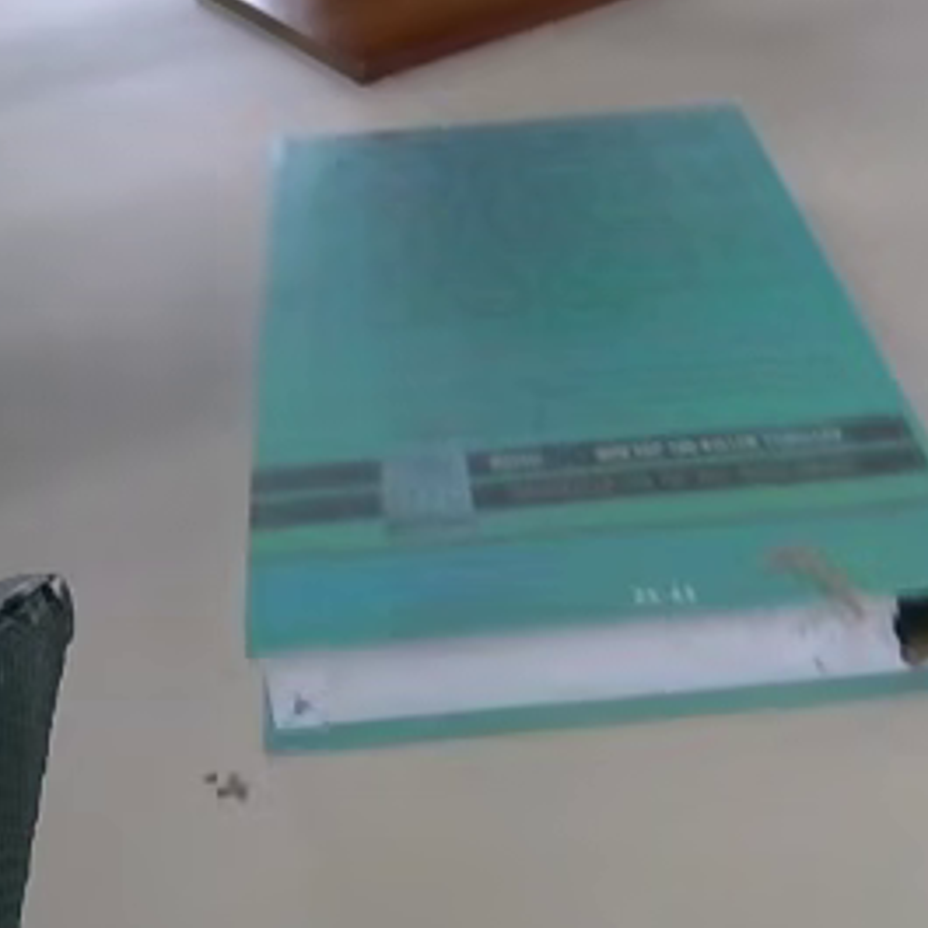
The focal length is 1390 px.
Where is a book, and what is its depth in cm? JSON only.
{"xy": [593, 456], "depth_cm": 34.7}
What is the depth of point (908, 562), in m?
0.31
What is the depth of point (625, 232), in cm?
43.5
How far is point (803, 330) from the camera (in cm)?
38.6
